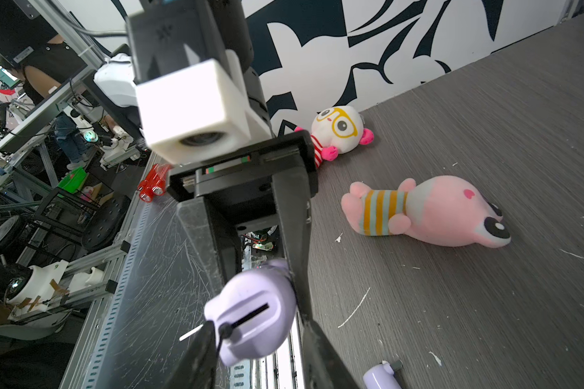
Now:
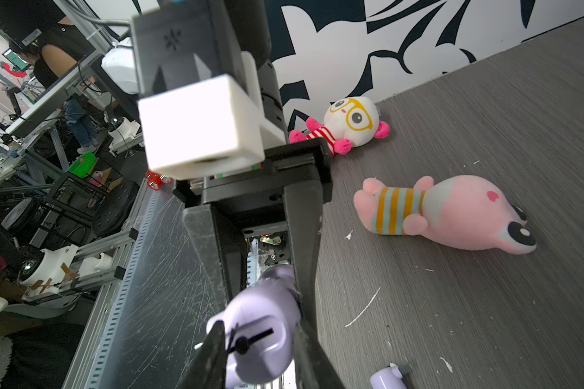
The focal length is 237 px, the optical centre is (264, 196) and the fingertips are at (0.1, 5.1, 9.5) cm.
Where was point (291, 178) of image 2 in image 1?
[278, 167]
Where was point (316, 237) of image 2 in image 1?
[305, 224]
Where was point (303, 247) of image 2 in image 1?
[293, 230]
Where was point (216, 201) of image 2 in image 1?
[208, 193]
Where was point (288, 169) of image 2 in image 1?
[275, 160]
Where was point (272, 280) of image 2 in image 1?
[265, 267]
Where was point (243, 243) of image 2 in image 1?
[237, 240]
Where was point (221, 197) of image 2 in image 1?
[213, 190]
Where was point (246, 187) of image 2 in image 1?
[236, 179]
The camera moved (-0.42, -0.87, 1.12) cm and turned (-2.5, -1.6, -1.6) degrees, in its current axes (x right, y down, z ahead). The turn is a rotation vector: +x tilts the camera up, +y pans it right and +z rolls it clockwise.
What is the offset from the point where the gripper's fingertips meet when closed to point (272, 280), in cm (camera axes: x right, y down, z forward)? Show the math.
In image 1: (265, 267)
Lens distortion: small
Corrected for the turn = (265, 267) rotated by (2.5, 1.6, 1.6) degrees = (270, 256)
Shift in y = 256 - 280 = -24 px
Pixels from centre = 256 - 196 = 60 px
Depth = (focal length × move down - pixels from centre × move ahead) / shift = (237 × (-0.87) - 60 × 1.12) / (-24) = (-206.19 - 67.2) / (-24) = -273.39 / (-24) = 11.4 cm
Right of the camera ≈ 0.4 cm
Down from the camera ≈ 3.8 cm
Offset = (right, down, depth) - fingertips = (0.4, 3.8, 11.4) - (0.1, 5.1, 9.5) = (0.3, -1.3, 1.9) cm
Would the fingertips close on that exact spot? no
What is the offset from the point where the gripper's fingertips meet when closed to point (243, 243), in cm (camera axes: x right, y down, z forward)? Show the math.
In image 1: (237, 240)
Lens distortion: small
Corrected for the turn = (237, 240) rotated by (2.5, 1.6, 1.6) degrees = (243, 229)
Shift in y = 229 - 243 = -14 px
Pixels from centre = 229 - 196 = 33 px
Depth = (focal length × move down - pixels from centre × move ahead) / shift = (237 × (-0.87) - 33 × 1.12) / (-14) = (-206.19 - 36.96) / (-14) = -243.15 / (-14) = 17.4 cm
Right of the camera ≈ -1.6 cm
Down from the camera ≈ 3.3 cm
Offset = (right, down, depth) - fingertips = (-1.6, 3.3, 17.4) - (0.1, 5.1, 9.5) = (-1.7, -1.8, 7.9) cm
Would the fingertips close on that exact spot? no
